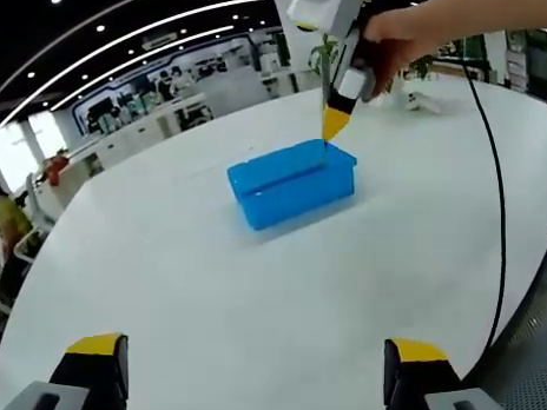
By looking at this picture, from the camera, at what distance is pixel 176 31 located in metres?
4.152

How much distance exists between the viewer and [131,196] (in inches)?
22.33

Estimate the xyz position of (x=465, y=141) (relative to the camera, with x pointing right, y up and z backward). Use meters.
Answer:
(0.420, 0.143, -0.413)

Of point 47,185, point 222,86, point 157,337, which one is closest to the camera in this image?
point 157,337

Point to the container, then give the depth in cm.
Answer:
(291, 183), 31.6 cm

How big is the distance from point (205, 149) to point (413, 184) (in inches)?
22.45

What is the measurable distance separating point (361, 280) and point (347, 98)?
18.4 cm

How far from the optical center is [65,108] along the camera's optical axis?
3.986 metres

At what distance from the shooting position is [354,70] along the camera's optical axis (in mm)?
207

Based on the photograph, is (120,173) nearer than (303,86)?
Yes

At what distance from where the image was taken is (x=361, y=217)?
1.002ft

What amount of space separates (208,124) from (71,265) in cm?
81.8

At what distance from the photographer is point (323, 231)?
0.301 m

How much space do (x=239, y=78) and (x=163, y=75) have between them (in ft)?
13.131

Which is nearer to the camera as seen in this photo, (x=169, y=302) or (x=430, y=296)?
(x=430, y=296)

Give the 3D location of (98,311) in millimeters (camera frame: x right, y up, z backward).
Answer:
(-241, -146, -258)

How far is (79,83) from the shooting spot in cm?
387.8

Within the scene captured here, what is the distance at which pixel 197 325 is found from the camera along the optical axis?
0.224 meters
